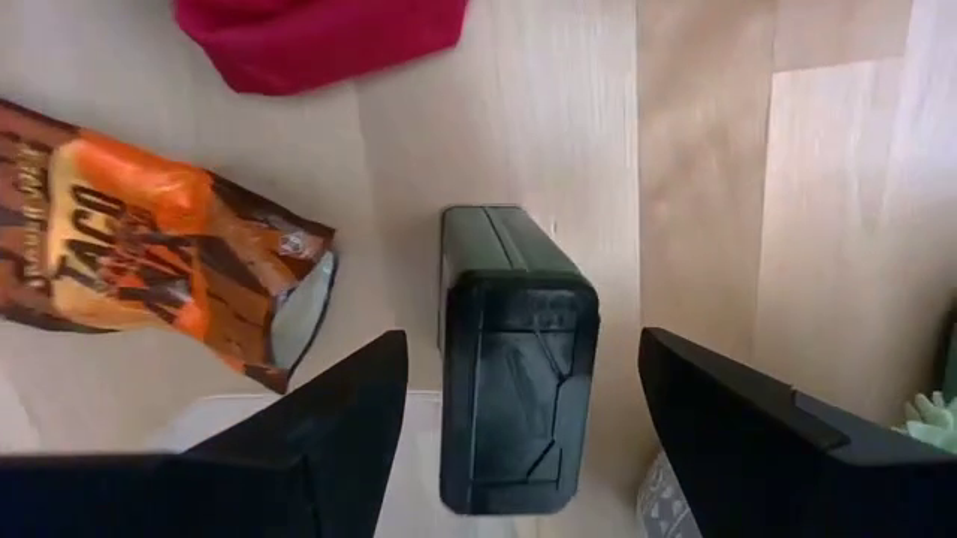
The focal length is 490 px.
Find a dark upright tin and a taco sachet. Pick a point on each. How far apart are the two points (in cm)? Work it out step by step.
Dark upright tin: at (509, 351), depth ~ 9.7 cm
Taco sachet: at (142, 247), depth ~ 15.0 cm
Offset across the image ~ 11.3 cm
Depth offset = 15.0 - 9.7 = 5.3 cm
Distance = sqrt(offset across the image**2 + depth offset**2) = sqrt(11.3**2 + 5.3**2) = 12.5 cm
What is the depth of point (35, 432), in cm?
18.3
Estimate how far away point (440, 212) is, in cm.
16.9
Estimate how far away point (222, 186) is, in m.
0.146
